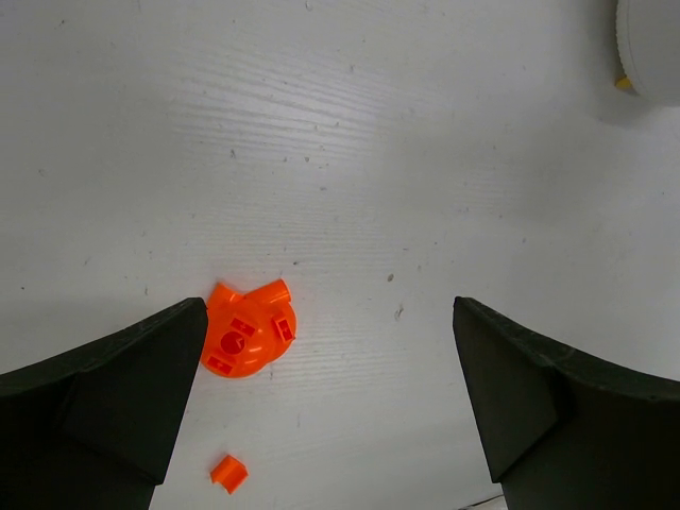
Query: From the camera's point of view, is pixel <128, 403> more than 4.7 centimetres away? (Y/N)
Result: Y
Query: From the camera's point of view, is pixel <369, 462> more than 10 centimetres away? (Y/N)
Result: Y
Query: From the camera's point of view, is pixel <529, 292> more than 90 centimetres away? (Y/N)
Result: N
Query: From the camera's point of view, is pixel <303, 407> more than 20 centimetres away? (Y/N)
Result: Y
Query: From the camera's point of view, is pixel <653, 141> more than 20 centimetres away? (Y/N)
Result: Y
